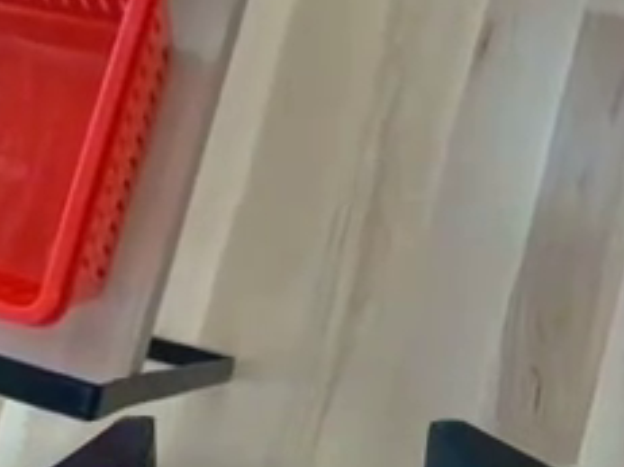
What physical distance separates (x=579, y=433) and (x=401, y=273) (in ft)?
0.35

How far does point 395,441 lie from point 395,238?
9.5 centimetres

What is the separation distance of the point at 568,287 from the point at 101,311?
22.7 centimetres

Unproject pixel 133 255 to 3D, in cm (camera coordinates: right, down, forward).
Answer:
(-5.8, 0.7, 27.7)

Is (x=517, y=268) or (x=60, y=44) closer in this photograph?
(x=60, y=44)

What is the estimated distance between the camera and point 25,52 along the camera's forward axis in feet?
0.96

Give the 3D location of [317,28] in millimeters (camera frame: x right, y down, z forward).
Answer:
(1, -102, 450)

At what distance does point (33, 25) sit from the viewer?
29.6cm

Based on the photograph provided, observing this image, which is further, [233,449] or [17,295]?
[233,449]

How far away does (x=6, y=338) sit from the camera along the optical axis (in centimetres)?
26.2

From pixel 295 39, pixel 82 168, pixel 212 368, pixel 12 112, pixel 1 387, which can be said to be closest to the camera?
pixel 82 168

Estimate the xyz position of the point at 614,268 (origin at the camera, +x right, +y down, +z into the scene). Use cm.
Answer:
(13.5, 1.7, 40.7)

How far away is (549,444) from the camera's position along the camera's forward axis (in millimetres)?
393

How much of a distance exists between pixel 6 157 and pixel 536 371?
0.25 meters

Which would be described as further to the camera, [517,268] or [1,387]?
[517,268]

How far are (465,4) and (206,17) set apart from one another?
0.19 metres

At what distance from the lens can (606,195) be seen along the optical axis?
41.5 cm

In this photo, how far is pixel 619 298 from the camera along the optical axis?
0.40 m

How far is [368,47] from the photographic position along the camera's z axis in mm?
444

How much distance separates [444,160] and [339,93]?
0.202ft

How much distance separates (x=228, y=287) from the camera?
42.4 centimetres

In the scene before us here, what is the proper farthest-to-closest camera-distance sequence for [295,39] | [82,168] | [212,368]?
[295,39] → [212,368] → [82,168]

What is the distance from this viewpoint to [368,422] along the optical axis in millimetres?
403
